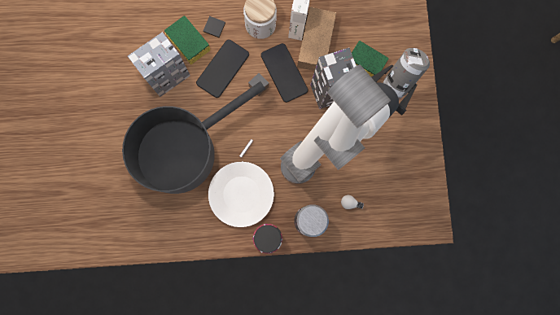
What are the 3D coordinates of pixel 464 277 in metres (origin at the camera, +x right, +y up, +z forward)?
(0.796, -0.520, 1.966)

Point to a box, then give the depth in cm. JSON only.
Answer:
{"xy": [300, 7], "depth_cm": 107.2}

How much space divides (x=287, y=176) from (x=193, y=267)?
981mm

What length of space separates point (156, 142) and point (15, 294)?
1.22 m

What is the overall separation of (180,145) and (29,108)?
39.3cm

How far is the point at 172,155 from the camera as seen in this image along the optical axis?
117.0cm

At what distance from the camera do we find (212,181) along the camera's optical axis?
1.15m

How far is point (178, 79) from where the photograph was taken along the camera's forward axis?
117.3cm

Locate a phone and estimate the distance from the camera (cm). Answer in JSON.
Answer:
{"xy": [284, 72], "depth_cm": 120.5}

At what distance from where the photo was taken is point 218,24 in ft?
4.00

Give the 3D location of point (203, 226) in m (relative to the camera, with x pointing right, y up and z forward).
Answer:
(-0.192, -0.172, 1.151)

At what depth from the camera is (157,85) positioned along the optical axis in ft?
3.67

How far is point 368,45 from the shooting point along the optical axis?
3.943 feet

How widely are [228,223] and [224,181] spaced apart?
10.7 cm

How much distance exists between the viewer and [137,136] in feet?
3.72

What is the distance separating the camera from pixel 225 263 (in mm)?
1947

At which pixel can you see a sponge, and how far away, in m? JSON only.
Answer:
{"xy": [187, 40], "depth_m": 1.177}
